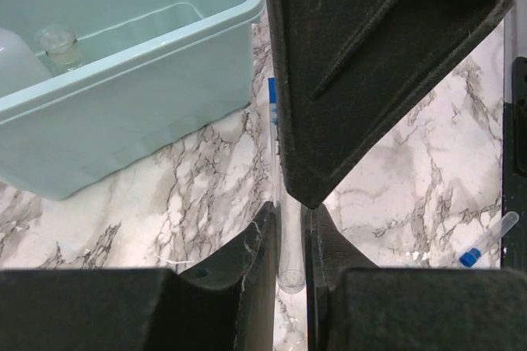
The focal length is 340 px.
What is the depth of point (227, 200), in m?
0.355
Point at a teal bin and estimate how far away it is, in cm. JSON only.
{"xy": [161, 80], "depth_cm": 29.3}
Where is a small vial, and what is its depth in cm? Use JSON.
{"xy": [55, 37], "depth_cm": 33.5}
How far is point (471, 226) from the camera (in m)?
0.353
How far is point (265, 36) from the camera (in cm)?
48.6
